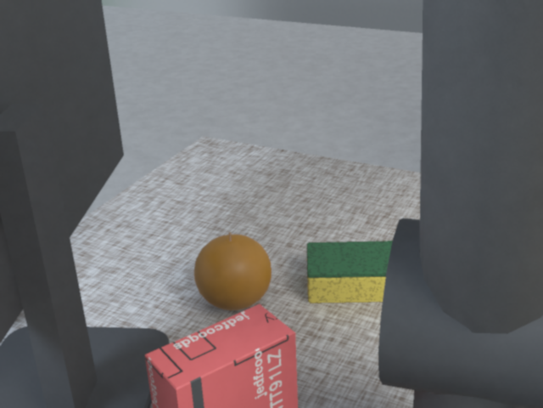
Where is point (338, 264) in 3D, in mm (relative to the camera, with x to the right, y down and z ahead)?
(72, 65, 794)

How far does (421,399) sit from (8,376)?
1.340 feet

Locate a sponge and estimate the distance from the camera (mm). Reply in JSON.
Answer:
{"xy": [347, 271], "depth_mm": 782}

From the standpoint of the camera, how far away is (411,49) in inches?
175.97

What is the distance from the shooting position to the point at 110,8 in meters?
5.758

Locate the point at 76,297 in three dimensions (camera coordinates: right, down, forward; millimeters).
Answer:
(-166, 79, 635)

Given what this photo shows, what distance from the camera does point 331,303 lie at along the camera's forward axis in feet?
2.622

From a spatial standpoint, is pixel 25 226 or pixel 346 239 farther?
pixel 346 239

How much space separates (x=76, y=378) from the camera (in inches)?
25.06

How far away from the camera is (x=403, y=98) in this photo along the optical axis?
3.734 metres

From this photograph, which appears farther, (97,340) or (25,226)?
(97,340)

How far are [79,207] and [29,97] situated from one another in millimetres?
145

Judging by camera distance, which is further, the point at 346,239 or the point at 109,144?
the point at 346,239

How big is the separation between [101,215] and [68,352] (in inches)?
15.77

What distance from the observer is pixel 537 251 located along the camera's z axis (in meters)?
0.365

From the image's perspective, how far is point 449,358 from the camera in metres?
0.424

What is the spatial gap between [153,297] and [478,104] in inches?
22.60

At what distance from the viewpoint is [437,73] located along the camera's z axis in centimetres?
32.1
